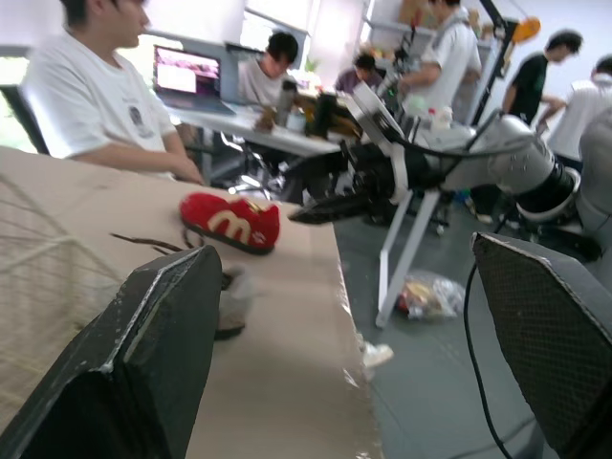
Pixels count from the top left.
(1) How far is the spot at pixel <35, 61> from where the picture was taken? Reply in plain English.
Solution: In camera coordinates, the spot at pixel <35, 61> has a depth of 845 mm.
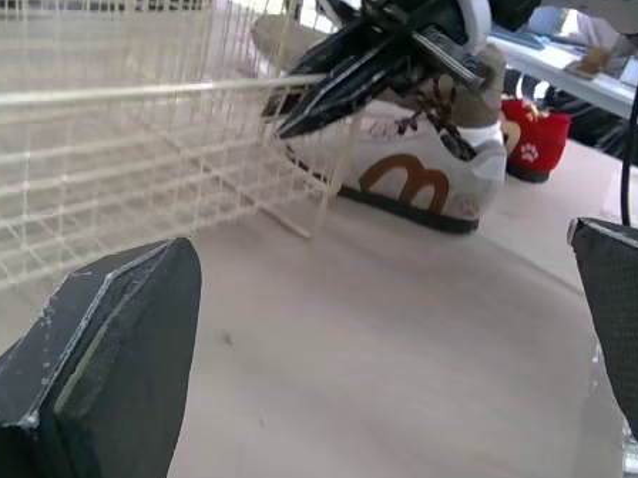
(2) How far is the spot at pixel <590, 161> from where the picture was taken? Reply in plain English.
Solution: In camera coordinates, the spot at pixel <590, 161> has a depth of 651 mm.
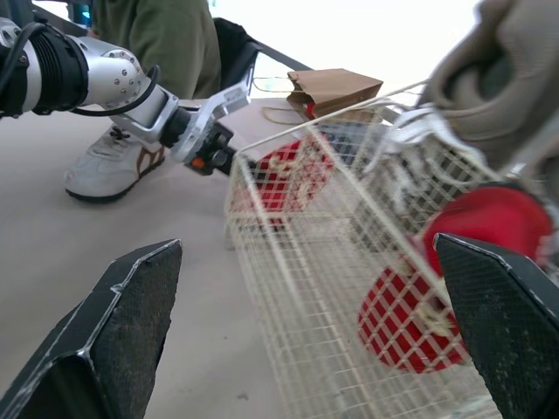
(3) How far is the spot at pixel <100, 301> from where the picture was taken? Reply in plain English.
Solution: In camera coordinates, the spot at pixel <100, 301> has a depth of 65 mm.
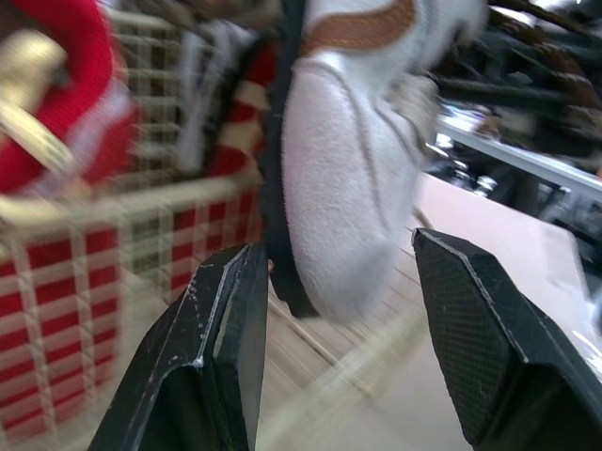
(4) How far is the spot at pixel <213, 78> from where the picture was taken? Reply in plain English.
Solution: In camera coordinates, the spot at pixel <213, 78> has a depth of 201 mm.
